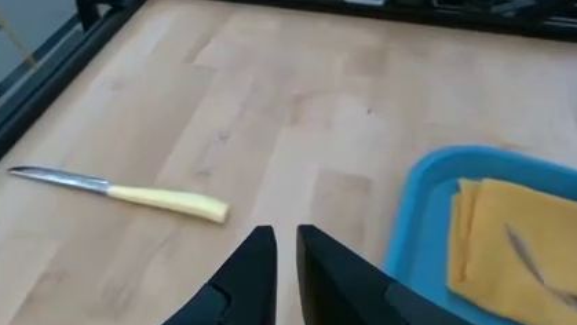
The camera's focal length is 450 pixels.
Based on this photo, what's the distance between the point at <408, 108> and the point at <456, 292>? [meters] Best guess: 0.208 m.
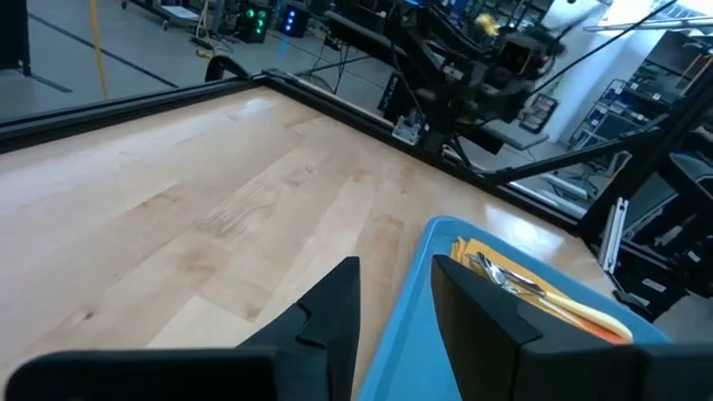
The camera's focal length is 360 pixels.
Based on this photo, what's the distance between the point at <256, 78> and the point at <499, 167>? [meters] Best guess: 0.515 m.
